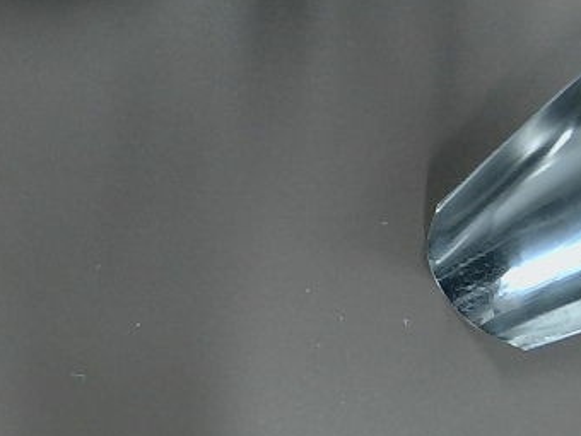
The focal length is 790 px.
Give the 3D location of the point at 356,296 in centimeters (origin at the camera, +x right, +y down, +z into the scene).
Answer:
(2.8, 3.4, 33.6)

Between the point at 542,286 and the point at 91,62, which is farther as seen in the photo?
the point at 91,62

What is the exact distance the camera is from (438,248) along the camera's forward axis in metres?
0.328

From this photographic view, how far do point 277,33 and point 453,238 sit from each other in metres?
0.114

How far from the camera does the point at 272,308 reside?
1.103ft

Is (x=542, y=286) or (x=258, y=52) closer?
(x=542, y=286)

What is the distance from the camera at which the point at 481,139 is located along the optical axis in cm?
34.0

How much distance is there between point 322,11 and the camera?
0.343 meters

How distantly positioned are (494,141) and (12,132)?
0.675 feet

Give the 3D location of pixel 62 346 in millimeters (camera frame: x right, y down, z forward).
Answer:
(-98, 55, 335)

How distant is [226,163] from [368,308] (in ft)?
0.284

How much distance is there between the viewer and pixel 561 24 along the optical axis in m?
0.343

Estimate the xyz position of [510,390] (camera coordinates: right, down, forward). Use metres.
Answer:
(0.093, 0.073, 0.334)

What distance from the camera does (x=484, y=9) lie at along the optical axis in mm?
343

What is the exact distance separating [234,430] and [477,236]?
0.427ft

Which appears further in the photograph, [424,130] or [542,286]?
[424,130]

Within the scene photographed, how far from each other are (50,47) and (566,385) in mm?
263

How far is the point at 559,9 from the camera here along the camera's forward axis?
34.3 cm

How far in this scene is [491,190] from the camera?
318 millimetres

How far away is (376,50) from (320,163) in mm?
53

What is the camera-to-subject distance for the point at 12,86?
34.1cm
